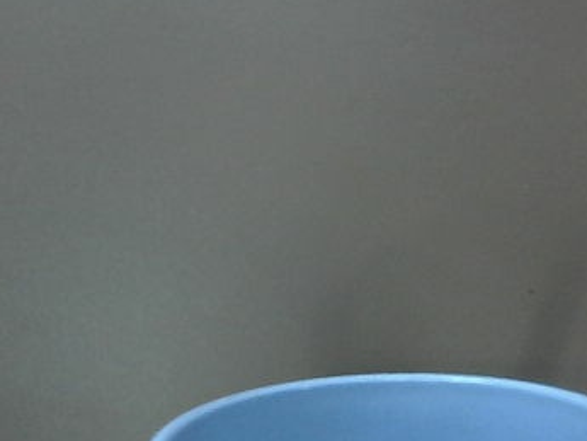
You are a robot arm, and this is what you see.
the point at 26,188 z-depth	20 cm
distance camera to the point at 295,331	19 cm
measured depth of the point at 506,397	16 cm
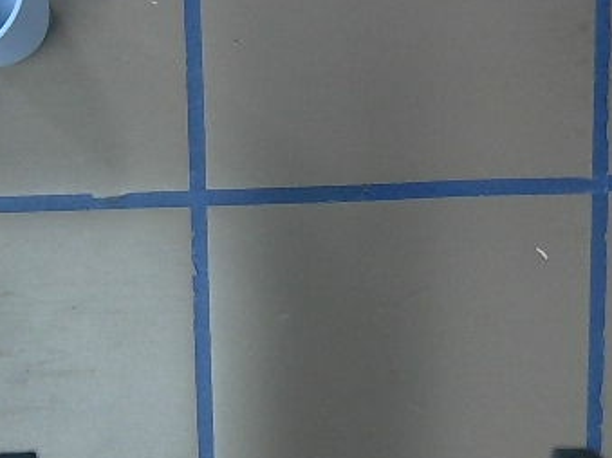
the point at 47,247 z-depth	50 cm
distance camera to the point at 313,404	52 cm
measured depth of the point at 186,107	50 cm
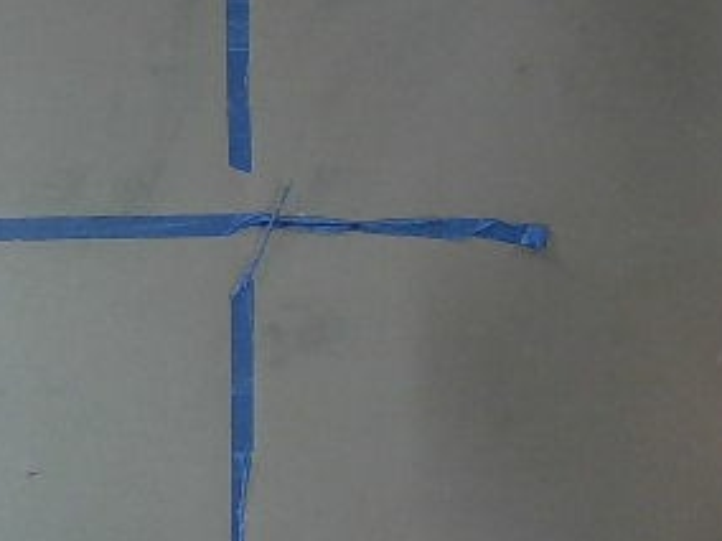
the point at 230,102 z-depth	50 cm
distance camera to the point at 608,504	55 cm
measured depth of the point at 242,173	51 cm
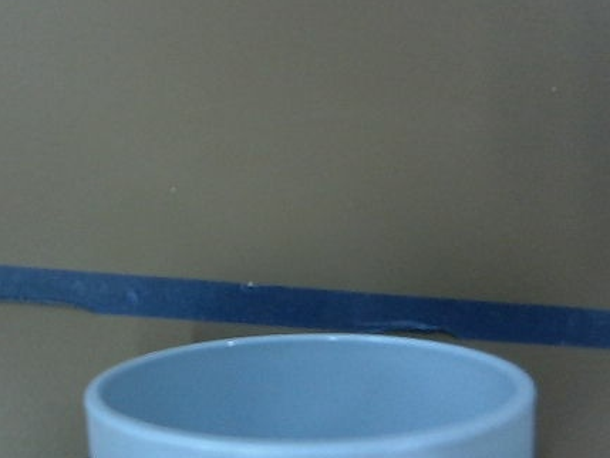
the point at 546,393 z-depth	17 cm
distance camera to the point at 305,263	16 cm
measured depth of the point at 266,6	17 cm
